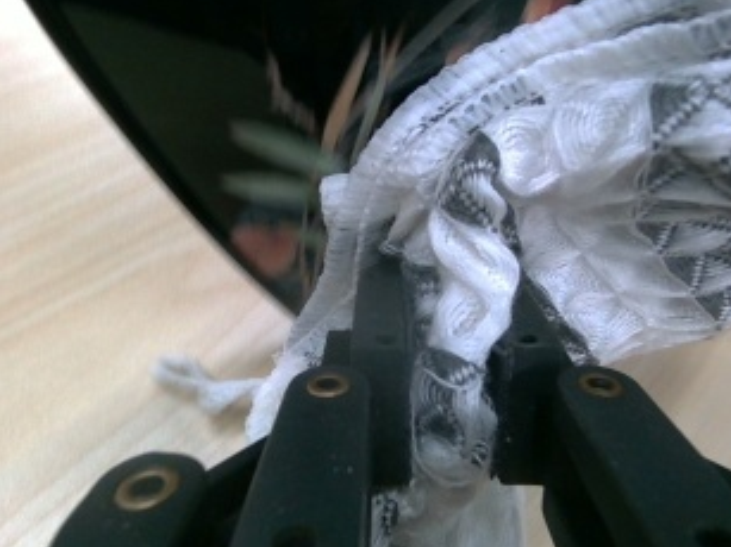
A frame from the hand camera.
Prompt: The spot at (553, 457) or the spot at (351, 217), which one's closer?
Response: the spot at (553, 457)

Prompt: Give me the range from the camera to the bunched cloth at pixel (617, 189).
Response: 8.3 centimetres

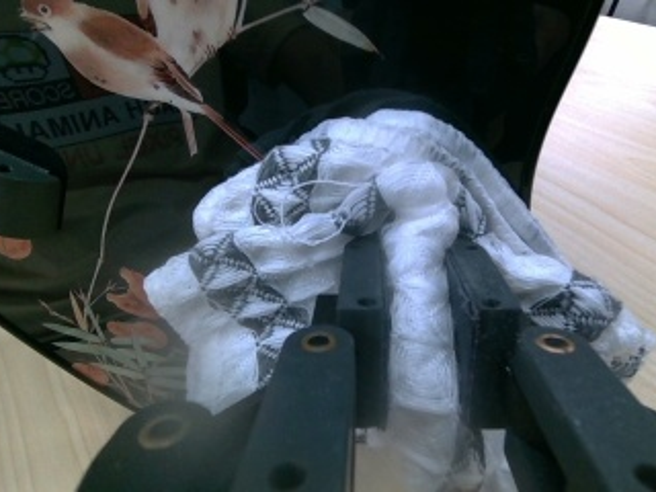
Prompt: The spot at (544, 439) or the spot at (66, 359), which one's closer?
Response: the spot at (544, 439)

Prompt: Give me the range from the camera to the spot at (480, 411).
Response: 7.6 centimetres

